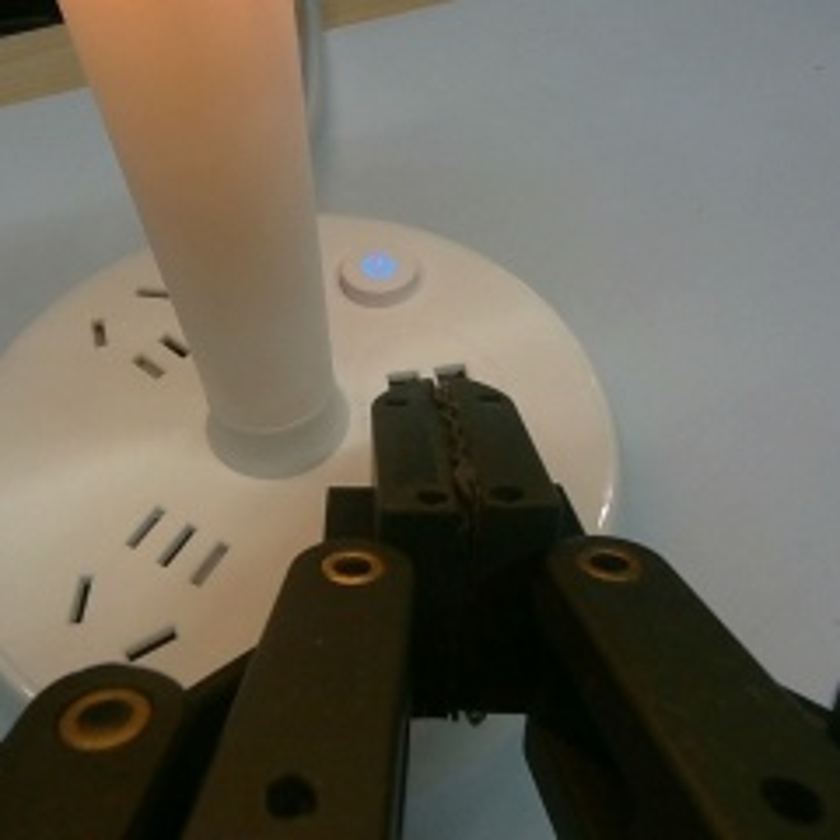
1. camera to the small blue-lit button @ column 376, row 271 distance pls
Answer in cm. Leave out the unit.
15
